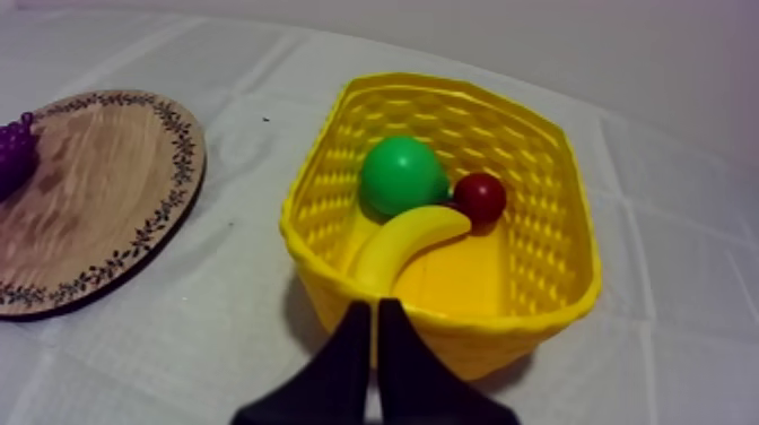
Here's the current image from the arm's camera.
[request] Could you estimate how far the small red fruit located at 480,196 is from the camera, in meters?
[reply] About 0.361 m.
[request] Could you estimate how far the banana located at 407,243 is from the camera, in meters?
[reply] About 0.322 m.
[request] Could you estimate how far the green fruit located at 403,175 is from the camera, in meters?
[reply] About 0.342 m.
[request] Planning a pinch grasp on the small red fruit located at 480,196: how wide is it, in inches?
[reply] About 1.8 in.
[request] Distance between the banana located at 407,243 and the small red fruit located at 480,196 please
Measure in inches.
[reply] About 3.2 in.
